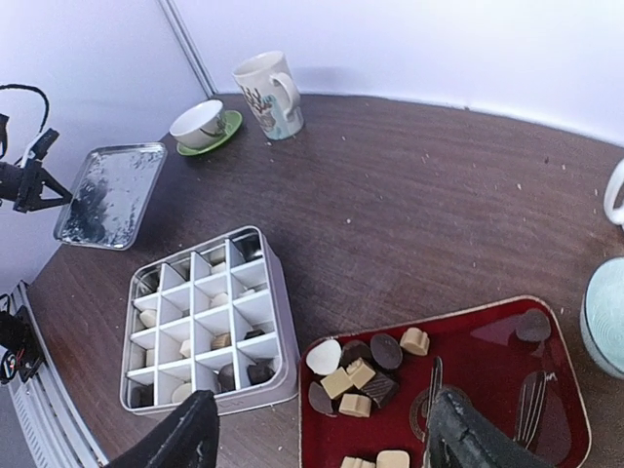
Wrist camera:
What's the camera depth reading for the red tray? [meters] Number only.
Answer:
0.249
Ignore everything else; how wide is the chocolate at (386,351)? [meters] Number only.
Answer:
0.027
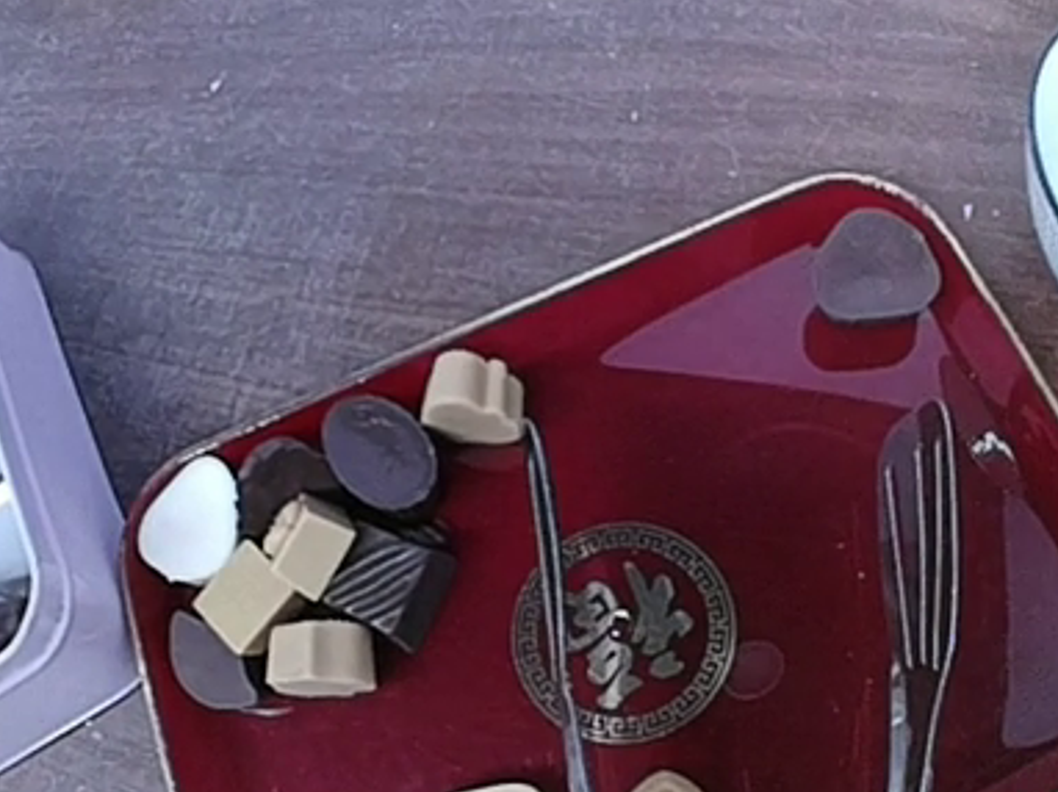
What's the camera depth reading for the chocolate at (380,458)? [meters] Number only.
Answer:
0.237
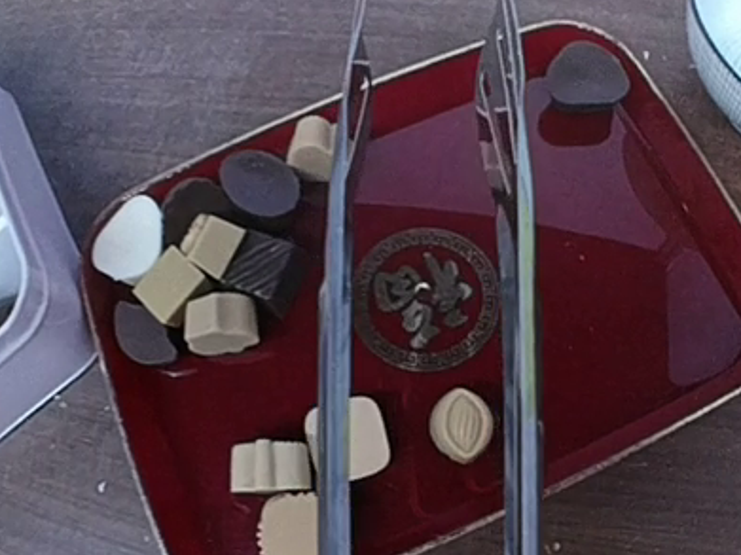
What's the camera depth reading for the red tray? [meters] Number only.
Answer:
0.230
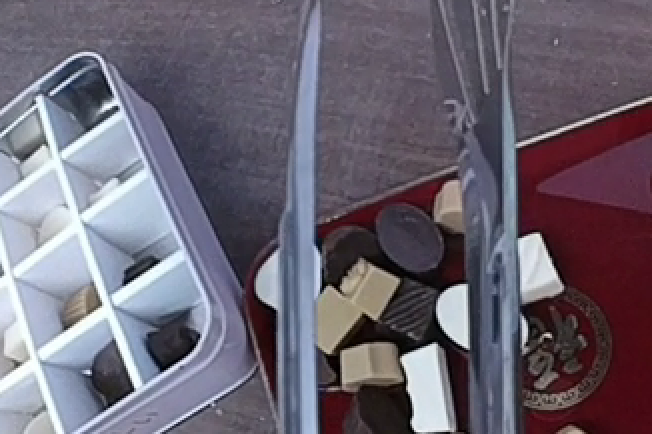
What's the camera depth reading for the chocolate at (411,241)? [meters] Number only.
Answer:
0.291
